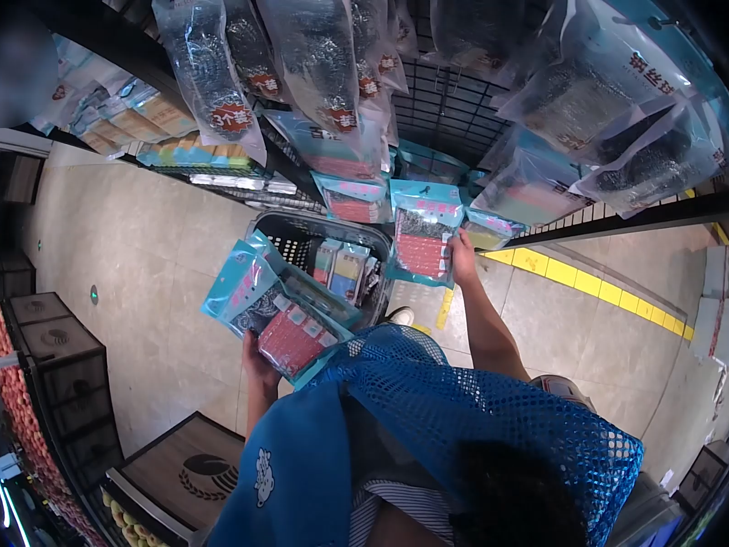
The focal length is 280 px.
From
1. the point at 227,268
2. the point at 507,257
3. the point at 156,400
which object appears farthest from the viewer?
the point at 156,400

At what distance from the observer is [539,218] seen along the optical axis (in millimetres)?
398

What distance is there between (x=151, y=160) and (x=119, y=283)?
1736 mm

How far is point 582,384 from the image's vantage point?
1.142 m

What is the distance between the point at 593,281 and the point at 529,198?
1.271 m

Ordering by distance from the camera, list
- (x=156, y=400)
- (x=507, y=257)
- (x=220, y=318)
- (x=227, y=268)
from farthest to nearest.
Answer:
(x=156, y=400), (x=507, y=257), (x=220, y=318), (x=227, y=268)

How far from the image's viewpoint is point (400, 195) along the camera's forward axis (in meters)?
0.560

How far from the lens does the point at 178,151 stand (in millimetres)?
460

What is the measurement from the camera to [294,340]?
1.275 ft

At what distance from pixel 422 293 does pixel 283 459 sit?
3.683ft

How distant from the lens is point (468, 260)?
503 mm

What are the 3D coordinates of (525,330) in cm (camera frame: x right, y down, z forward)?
(78.5, 27.0, 117.4)

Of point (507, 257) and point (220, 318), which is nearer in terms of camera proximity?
point (220, 318)

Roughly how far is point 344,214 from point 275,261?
303mm

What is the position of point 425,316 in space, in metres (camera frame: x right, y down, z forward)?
(0.279, 0.196, 1.248)

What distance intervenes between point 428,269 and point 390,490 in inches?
18.57

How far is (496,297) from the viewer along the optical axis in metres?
1.198

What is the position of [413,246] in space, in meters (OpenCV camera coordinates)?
(0.102, -0.057, 0.571)

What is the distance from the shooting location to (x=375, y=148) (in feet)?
1.217

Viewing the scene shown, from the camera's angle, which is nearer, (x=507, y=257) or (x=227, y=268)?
(x=227, y=268)

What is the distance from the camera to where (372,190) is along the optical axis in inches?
22.91

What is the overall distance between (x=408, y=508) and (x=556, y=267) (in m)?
1.416
